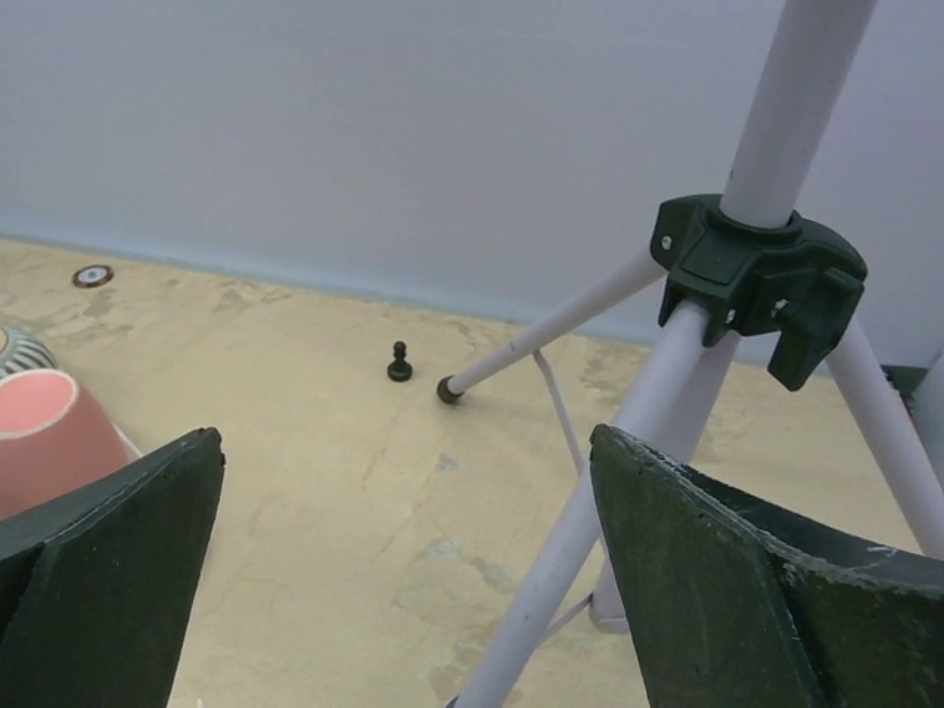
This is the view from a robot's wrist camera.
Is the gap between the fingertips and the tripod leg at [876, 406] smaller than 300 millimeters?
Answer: yes
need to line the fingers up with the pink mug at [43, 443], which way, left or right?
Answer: left
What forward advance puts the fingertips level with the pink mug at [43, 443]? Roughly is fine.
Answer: 118 millimeters
